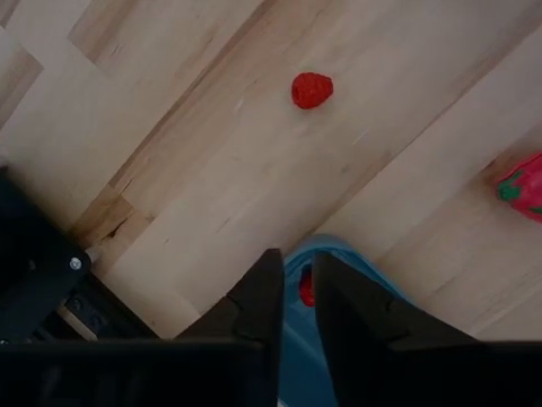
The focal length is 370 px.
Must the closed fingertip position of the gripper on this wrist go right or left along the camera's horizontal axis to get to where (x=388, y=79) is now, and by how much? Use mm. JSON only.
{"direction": "right", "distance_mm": 70}

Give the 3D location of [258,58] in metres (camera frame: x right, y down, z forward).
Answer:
(-0.009, -0.099, 0.251)

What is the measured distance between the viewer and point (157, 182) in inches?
10.94

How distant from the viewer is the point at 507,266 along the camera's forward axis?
258mm

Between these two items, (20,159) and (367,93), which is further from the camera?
(20,159)

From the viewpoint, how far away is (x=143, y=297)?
0.299 metres

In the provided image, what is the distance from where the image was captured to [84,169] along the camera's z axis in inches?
11.14

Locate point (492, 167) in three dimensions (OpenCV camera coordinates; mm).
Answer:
(148, -24, 246)

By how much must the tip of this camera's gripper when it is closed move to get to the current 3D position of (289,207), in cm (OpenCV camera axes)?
(0.6, -1.7, 16.0)

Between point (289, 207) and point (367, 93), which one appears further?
point (289, 207)

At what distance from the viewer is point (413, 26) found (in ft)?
0.773

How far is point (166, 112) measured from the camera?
0.266 meters

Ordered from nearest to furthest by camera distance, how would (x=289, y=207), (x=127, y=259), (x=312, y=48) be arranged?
(x=312, y=48), (x=289, y=207), (x=127, y=259)

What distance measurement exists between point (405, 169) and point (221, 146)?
13.0 cm

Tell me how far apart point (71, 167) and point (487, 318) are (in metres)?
0.335

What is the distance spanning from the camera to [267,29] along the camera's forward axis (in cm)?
24.7

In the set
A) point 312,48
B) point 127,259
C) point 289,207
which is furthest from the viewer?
point 127,259

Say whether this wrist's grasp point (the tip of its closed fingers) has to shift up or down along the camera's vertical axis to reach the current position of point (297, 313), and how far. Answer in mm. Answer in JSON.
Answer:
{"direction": "down", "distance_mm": 65}

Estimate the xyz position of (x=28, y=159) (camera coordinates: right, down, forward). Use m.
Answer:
(-0.195, -0.035, 0.287)

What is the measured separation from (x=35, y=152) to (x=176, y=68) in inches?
5.31

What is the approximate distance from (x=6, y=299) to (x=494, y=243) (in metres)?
0.361

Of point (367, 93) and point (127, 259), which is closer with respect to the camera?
point (367, 93)

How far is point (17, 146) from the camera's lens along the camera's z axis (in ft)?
0.939

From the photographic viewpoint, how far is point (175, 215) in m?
0.281

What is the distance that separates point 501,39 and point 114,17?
25.9cm

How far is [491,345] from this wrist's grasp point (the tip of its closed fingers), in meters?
0.076

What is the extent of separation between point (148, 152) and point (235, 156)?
0.067m
